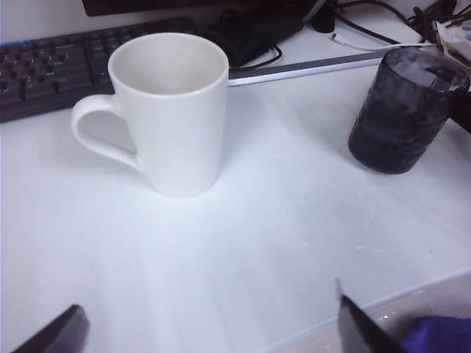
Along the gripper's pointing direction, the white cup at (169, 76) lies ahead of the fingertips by 23.1cm.
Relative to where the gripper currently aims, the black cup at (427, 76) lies 17.6cm to the right and 1.1cm up.
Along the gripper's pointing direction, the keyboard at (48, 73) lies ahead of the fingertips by 32.9cm.
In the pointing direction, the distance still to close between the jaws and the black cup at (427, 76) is 24.9cm.
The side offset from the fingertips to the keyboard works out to 21.7cm to the left.
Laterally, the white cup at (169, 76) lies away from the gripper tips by 5.5cm to the left.
